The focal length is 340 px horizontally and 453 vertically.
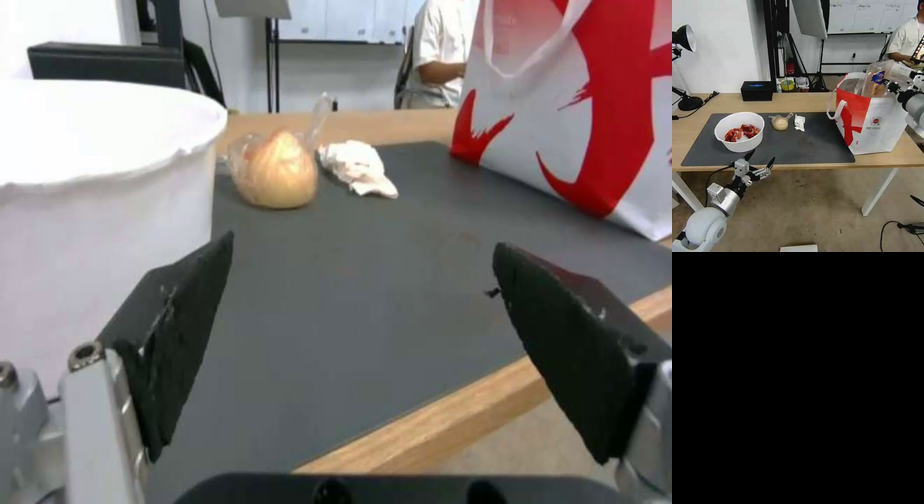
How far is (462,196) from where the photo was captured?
435 millimetres

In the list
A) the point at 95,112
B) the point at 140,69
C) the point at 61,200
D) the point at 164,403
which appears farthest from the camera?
the point at 140,69

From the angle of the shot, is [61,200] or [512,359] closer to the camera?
[61,200]

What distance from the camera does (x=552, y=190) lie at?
434 mm

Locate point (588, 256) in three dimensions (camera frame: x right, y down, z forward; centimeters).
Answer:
(25.4, 0.2, 33.7)

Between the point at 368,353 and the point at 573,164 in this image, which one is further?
the point at 573,164

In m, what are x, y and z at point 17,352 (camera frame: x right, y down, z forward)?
(-0.147, 0.034, 0.155)

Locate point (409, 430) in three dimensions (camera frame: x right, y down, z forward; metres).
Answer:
(0.040, 0.072, 0.183)

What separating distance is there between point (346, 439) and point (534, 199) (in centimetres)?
39.0

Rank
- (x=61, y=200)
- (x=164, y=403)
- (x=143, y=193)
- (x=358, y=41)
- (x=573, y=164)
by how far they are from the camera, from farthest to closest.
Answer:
(x=358, y=41)
(x=573, y=164)
(x=143, y=193)
(x=61, y=200)
(x=164, y=403)

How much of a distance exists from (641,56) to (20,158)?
1.826 ft

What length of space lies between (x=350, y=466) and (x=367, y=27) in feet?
10.099

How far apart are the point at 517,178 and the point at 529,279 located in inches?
17.08

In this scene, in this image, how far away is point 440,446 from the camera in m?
0.188

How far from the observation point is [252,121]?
2.206 feet

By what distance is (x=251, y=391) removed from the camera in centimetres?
19.2

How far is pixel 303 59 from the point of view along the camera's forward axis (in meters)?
2.862

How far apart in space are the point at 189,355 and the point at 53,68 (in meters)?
0.570

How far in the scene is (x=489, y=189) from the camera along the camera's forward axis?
1.509 feet

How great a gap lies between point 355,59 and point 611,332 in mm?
3265

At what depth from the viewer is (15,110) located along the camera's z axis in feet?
0.876

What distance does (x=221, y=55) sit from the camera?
257.2cm

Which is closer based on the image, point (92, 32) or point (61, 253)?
point (61, 253)
